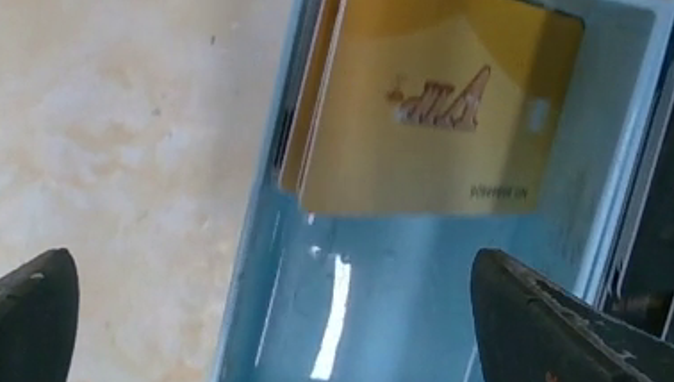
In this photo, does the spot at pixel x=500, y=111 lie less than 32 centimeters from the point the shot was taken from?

yes

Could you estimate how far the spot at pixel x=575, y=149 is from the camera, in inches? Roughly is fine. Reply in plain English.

The camera is separated from the spot at pixel x=575, y=149 by 8 inches.

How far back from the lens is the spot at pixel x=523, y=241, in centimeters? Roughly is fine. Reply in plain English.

Measured from the camera, the spot at pixel x=523, y=241 is 22 centimeters away.

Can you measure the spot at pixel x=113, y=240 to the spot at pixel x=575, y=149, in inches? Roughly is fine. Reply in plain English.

The estimated distance from the spot at pixel x=575, y=149 to the spot at pixel x=113, y=240 is 6 inches.

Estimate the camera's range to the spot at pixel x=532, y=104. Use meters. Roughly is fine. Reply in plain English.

In camera coordinates, the spot at pixel x=532, y=104 has a depth of 0.20 meters.

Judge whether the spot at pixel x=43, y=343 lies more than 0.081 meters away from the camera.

yes

